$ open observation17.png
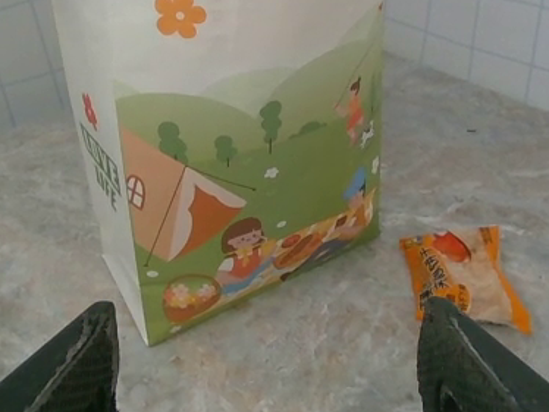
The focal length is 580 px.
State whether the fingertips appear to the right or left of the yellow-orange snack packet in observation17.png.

Left.

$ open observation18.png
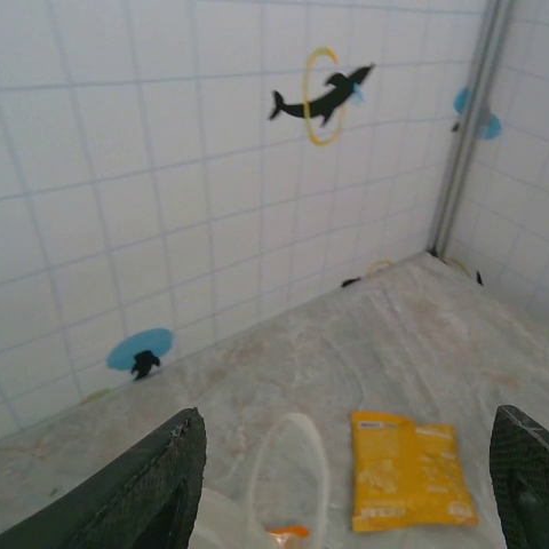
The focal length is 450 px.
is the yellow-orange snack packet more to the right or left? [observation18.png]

Right.

